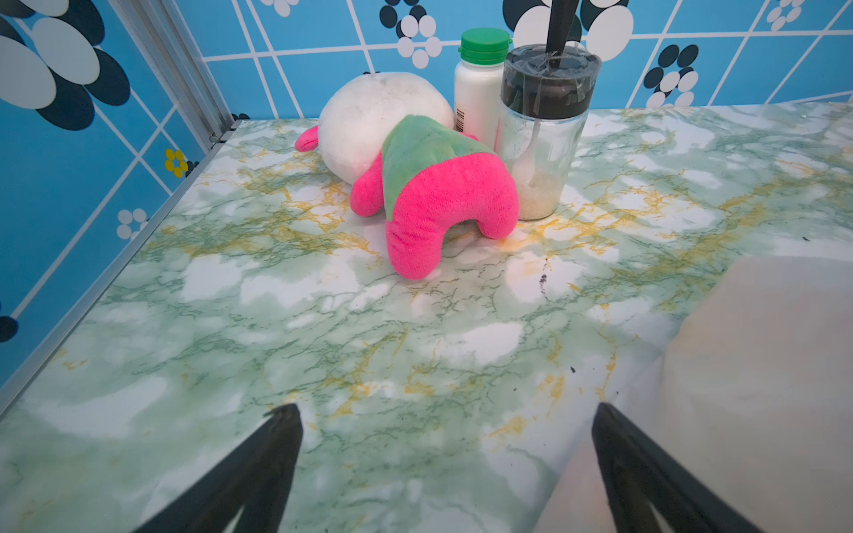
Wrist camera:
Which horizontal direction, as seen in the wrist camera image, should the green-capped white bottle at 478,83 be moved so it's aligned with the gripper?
left
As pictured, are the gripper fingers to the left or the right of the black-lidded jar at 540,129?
left
